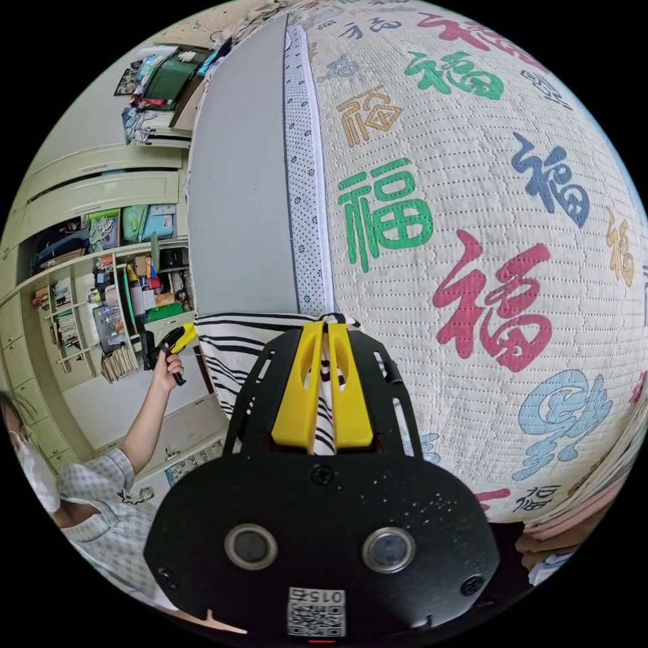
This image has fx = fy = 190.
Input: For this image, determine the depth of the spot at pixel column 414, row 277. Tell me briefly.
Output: The distance from the camera to the spot at pixel column 414, row 277 is 0.147 meters.
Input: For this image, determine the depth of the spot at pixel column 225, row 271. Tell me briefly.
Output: The distance from the camera to the spot at pixel column 225, row 271 is 0.315 meters.
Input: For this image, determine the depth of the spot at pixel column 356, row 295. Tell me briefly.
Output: The distance from the camera to the spot at pixel column 356, row 295 is 0.186 meters.
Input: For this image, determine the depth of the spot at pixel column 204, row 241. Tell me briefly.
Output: The distance from the camera to the spot at pixel column 204, row 241 is 0.354 meters.
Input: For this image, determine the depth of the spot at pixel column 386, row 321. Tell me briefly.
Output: The distance from the camera to the spot at pixel column 386, row 321 is 0.173 meters.
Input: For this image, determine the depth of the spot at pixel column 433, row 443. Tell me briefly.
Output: The distance from the camera to the spot at pixel column 433, row 443 is 0.176 meters.
